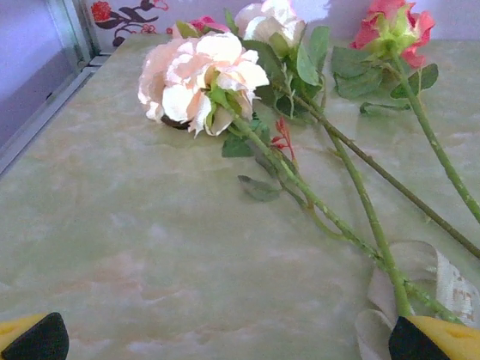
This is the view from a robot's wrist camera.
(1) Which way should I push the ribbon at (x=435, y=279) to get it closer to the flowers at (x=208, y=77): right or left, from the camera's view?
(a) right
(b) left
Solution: b
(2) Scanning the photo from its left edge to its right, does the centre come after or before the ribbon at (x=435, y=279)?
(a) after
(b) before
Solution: b
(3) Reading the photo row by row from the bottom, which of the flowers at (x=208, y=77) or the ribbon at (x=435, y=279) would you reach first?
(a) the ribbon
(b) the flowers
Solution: a
